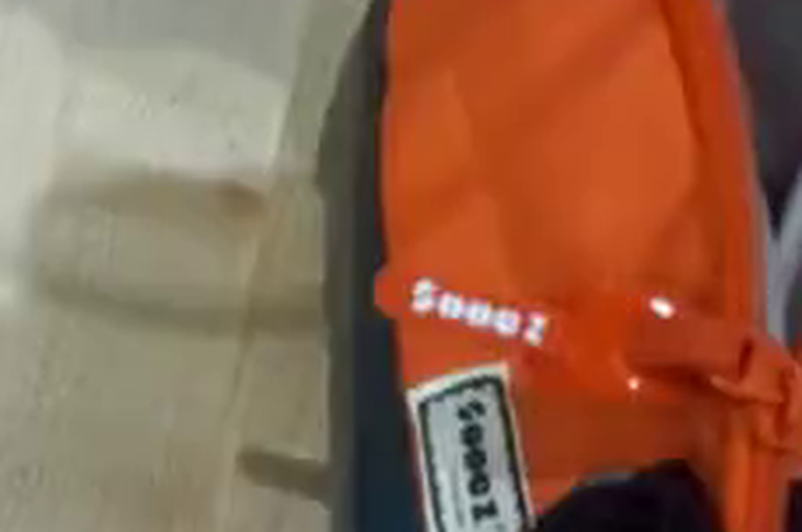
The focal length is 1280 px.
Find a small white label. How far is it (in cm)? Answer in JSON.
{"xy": [467, 421], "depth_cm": 19.1}
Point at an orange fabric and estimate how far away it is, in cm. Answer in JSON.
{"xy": [576, 236], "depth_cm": 19.9}
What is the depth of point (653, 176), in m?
0.203
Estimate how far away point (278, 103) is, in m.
0.308
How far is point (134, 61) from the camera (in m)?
0.299
